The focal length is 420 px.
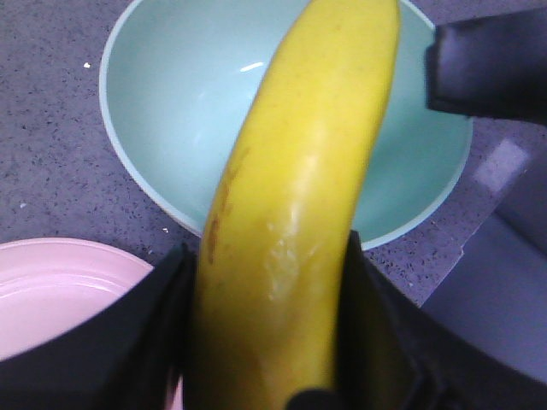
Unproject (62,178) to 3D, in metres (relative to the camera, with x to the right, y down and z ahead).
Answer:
(-0.143, -0.005, 0.285)

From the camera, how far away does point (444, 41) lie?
13.2 cm

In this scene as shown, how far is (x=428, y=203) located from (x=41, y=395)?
0.177 metres

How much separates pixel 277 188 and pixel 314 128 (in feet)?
0.059

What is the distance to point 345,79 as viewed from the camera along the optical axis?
0.109m

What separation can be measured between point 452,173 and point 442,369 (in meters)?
0.156

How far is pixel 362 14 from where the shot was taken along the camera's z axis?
0.383ft

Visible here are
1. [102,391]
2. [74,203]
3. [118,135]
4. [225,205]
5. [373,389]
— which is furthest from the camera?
[74,203]

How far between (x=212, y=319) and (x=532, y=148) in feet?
1.120

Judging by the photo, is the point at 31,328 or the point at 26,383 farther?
the point at 31,328

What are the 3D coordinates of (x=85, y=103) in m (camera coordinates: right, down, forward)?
(-0.140, -0.061, 0.313)

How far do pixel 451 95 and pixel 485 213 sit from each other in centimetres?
21.1

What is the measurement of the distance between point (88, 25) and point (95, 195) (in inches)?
6.12

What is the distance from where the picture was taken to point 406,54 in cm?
26.8

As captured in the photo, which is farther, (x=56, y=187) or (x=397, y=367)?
(x=56, y=187)

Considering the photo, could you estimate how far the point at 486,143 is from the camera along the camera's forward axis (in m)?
0.343

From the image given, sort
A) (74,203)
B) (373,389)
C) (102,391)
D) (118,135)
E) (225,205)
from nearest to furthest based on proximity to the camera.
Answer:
(102,391)
(373,389)
(225,205)
(118,135)
(74,203)

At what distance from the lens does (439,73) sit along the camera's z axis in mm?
134

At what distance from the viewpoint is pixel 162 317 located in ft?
0.294

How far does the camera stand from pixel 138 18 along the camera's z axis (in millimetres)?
232

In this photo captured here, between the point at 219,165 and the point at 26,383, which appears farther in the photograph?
the point at 219,165

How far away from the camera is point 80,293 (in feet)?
0.800

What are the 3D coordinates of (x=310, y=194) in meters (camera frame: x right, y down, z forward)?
(0.009, 0.002, 0.101)
